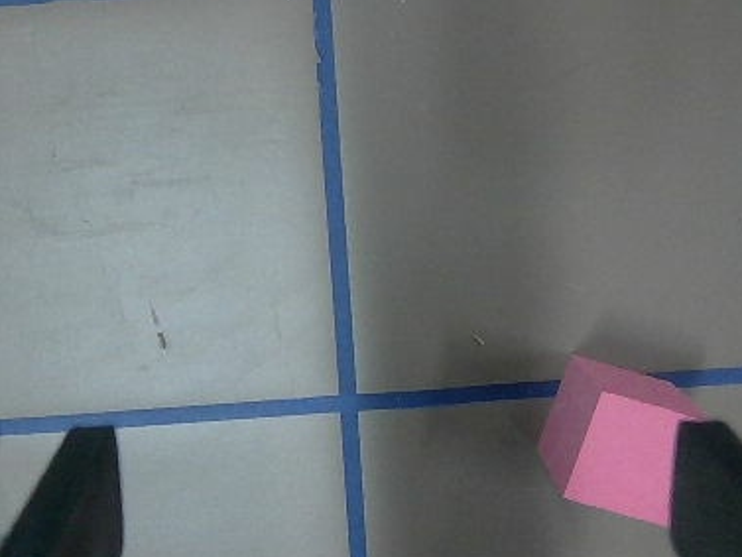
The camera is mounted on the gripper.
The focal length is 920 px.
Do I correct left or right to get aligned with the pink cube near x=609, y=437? right
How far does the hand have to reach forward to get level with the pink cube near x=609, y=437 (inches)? 11.0
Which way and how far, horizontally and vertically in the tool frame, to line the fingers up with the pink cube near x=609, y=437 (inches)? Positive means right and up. [4.8, -5.1]
